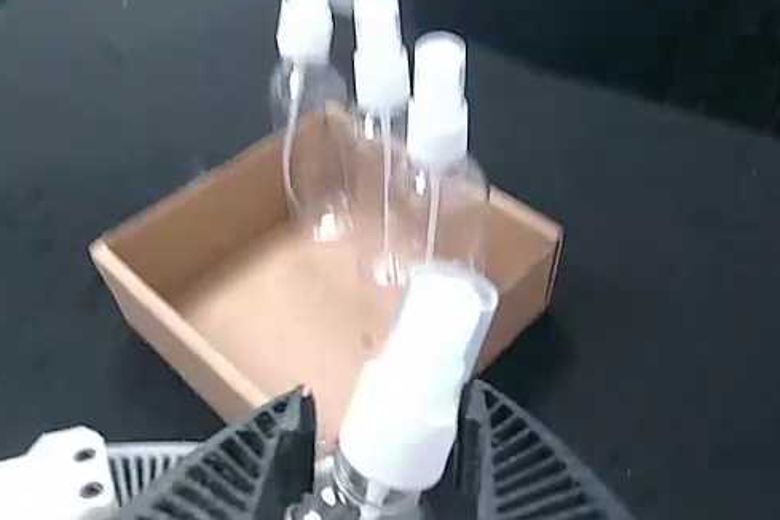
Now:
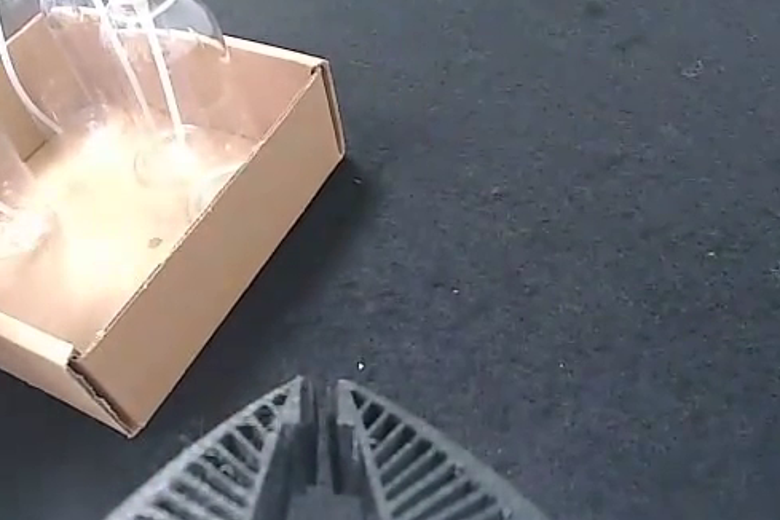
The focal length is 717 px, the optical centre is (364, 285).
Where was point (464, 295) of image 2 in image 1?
[639, 477]
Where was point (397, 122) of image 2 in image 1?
[599, 291]
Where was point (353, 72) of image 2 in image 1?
[565, 233]
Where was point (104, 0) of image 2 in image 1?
[402, 159]
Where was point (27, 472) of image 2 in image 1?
hidden
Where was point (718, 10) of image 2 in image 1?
out of view
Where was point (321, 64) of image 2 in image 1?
[558, 242]
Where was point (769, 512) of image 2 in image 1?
out of view
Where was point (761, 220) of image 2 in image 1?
out of view
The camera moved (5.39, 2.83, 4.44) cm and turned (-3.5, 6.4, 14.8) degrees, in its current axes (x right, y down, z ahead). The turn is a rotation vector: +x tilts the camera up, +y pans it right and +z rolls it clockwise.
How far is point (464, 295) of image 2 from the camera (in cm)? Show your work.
In image 1: (639, 477)
Lens distortion: small
With the camera's turn undone = (639, 477) rotated by (3.5, -6.4, -14.8) degrees = (581, 362)
Shift in x = 581 - 464 = 117 px
Pixels from centre = 581 - 364 = 217 px
Depth = (focal length * move right - pixels from centre * move ahead) / shift = (717 * 5.39 - 217 * 4.44) / 117 = (3864.63 - 963.48) / 117 = 2901.15 / 117 = 24.8 cm
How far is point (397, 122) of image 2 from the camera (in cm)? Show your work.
In image 1: (599, 291)
Lens distortion: small
With the camera's turn undone = (599, 291) rotated by (3.5, -6.4, -14.8) degrees = (503, 199)
Shift in x = 503 - 397 = 106 px
Pixels from centre = 503 - 364 = 139 px
Depth = (focal length * move right - pixels from centre * move ahead) / shift = (717 * 5.39 - 139 * 4.44) / 106 = (3864.63 - 617.16) / 106 = 3247.47 / 106 = 30.6 cm
